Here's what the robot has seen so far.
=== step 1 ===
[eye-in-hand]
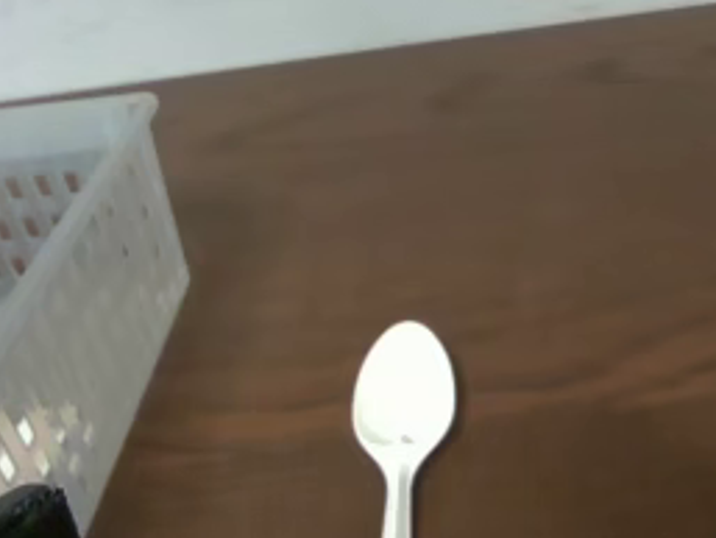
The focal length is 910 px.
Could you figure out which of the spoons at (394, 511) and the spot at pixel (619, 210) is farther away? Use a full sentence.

Between the spoons at (394, 511) and the spot at pixel (619, 210), the greater distance from the camera belongs to the spot at pixel (619, 210).

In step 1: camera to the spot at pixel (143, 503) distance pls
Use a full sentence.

Looking through the camera, the spot at pixel (143, 503) is about 34.5 centimetres away.

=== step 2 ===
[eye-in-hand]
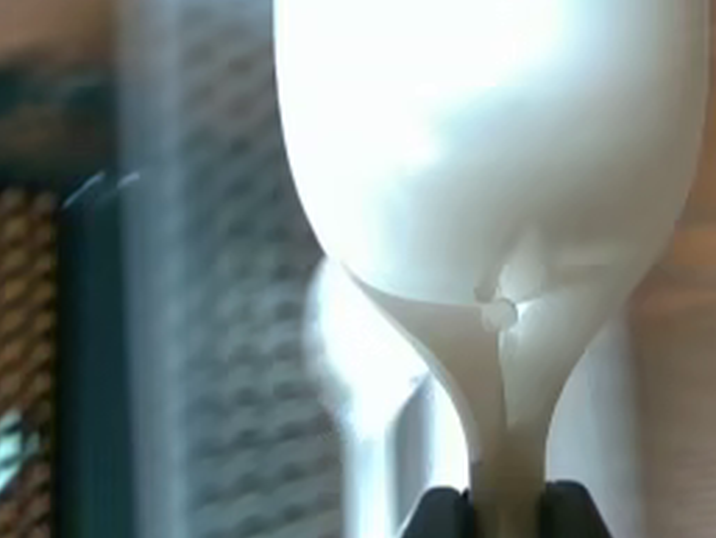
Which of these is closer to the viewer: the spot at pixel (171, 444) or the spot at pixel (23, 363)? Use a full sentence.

When the spot at pixel (171, 444) and the spot at pixel (23, 363) are compared by distance to the camera, the closer is the spot at pixel (171, 444).

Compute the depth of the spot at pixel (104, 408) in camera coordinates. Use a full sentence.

Judging by eye, the spot at pixel (104, 408) is 38.3 centimetres from the camera.

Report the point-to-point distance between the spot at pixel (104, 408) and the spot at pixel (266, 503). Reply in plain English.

Straight-line distance, the spot at pixel (104, 408) to the spot at pixel (266, 503): 10.7 centimetres.

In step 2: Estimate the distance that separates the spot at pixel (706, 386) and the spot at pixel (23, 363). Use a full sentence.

The 3D distance between the spot at pixel (706, 386) and the spot at pixel (23, 363) comes to 25.4 centimetres.

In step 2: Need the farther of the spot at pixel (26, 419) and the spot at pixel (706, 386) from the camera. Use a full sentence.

Between the spot at pixel (26, 419) and the spot at pixel (706, 386), the object deeper in the scene is the spot at pixel (26, 419).

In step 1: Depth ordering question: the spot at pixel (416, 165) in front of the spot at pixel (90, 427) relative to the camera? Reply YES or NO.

NO

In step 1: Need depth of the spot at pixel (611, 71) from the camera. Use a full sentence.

Judging by eye, the spot at pixel (611, 71) is 53.3 centimetres from the camera.

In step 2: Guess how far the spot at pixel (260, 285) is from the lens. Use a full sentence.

The range from the camera to the spot at pixel (260, 285) is 31.6 centimetres.

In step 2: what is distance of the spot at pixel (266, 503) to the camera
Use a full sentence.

The spot at pixel (266, 503) lies at roughly 30.5 centimetres from the camera.

